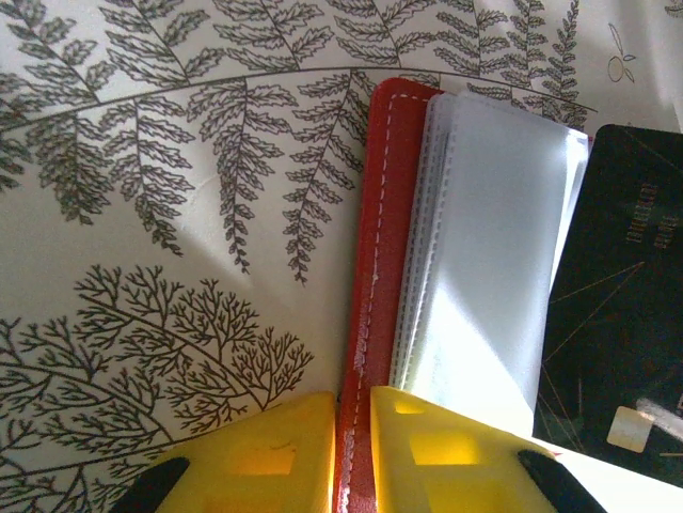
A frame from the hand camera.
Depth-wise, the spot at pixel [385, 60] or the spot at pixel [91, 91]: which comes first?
It looks like the spot at pixel [91, 91] is nearer.
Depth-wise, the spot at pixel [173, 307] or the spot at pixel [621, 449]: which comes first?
It looks like the spot at pixel [173, 307] is nearer.
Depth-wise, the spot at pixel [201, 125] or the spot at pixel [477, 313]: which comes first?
It looks like the spot at pixel [201, 125] is nearer.
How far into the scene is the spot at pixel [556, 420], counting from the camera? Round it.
About 11 cm.
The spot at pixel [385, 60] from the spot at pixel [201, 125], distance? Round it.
It comes to 4 cm.
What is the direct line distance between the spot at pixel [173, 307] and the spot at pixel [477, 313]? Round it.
Close to 7 cm.
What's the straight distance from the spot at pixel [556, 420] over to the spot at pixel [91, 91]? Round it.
I get 13 cm.
